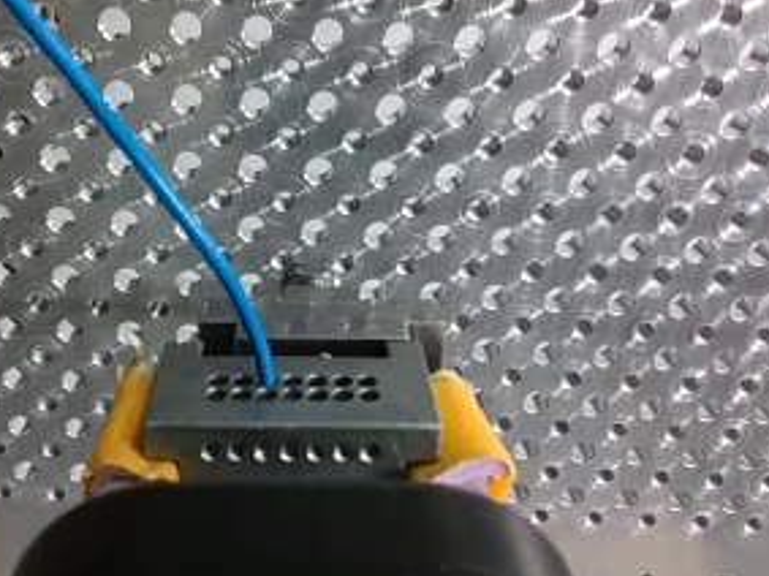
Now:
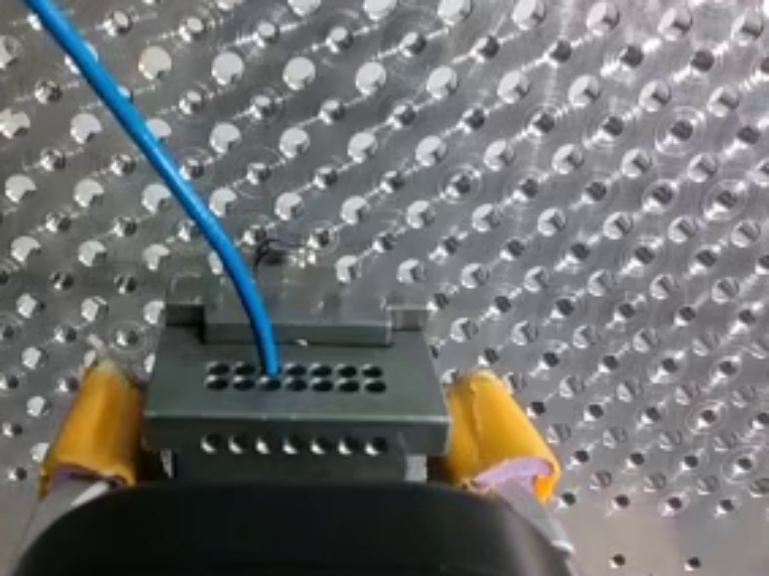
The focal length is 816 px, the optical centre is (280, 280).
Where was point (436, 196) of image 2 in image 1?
[456, 221]
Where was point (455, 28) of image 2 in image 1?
[471, 61]
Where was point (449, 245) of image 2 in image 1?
[470, 268]
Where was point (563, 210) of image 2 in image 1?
[581, 233]
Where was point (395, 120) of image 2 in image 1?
[415, 149]
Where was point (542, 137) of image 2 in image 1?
[557, 162]
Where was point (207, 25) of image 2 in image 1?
[235, 63]
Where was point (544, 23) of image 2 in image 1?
[557, 54]
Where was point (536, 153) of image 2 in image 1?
[552, 178]
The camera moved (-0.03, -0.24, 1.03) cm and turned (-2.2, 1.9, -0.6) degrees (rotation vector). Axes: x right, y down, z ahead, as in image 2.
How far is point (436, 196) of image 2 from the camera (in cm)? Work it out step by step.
Match in image 1: (456, 221)
Lens distortion: small
Corrected for the turn = (456, 221) rotated by (2.2, -1.9, 0.6) degrees = (429, 192)
Shift in x = 429 - 436 = -7 px, too small to triangulate
Depth by eye: about 24.6 cm
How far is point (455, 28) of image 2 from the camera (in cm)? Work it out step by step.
Match in image 1: (471, 61)
Lens distortion: small
Corrected for the turn = (471, 61) rotated by (2.2, -1.9, 0.6) degrees = (447, 31)
Shift in x = 447 - 455 = -8 px, too small to triangulate
Depth by eye: about 22.3 cm
